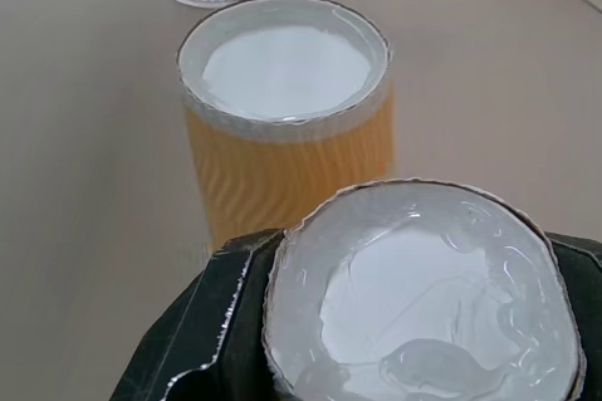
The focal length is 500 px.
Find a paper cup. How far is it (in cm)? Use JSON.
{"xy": [284, 74], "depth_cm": 12.0}
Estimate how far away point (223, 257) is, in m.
0.079
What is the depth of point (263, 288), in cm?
7.9
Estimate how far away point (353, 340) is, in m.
0.070
